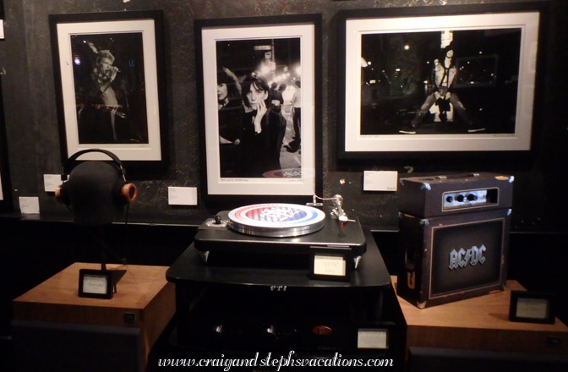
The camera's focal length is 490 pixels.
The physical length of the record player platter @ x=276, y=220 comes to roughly 28 cm.
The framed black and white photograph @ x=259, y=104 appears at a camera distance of 182 cm.
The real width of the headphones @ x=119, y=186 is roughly 19 cm.
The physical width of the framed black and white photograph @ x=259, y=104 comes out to 44 cm.
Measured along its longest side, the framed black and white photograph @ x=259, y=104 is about 66 cm.
